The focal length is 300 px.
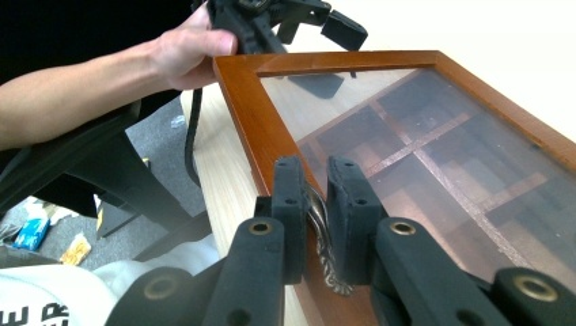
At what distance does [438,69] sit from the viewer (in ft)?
0.852

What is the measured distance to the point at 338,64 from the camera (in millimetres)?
232

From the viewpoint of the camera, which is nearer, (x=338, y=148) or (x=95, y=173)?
(x=338, y=148)

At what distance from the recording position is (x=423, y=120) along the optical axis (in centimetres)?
21.0

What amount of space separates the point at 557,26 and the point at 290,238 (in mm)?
372

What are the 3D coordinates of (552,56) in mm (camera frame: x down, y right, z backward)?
(-100, 249, -276)

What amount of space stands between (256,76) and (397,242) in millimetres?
161

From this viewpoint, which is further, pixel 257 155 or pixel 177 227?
pixel 177 227

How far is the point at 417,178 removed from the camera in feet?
0.563

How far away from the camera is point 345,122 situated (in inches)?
7.55

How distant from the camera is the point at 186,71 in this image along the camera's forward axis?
28.1 centimetres

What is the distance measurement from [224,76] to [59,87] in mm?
242

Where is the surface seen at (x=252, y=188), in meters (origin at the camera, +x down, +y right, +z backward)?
(0.029, -0.041, -0.341)

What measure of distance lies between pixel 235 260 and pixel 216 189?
312 mm

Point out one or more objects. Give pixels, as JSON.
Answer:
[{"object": "lid handle", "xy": [321, 235]}]

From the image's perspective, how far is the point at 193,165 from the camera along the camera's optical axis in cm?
42.4

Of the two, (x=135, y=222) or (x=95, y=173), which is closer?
(x=95, y=173)

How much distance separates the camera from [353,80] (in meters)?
0.224
